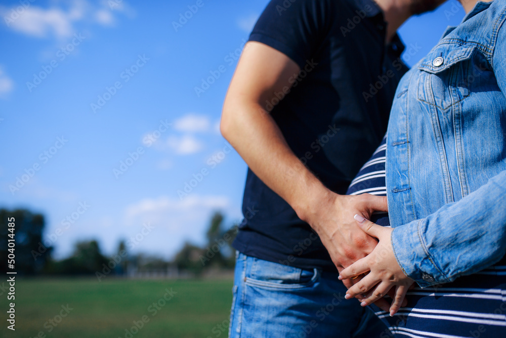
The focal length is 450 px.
Question: How far does the jacket cuff near (415,255) lie from the point of view of this shot?
Answer: 27.3 inches

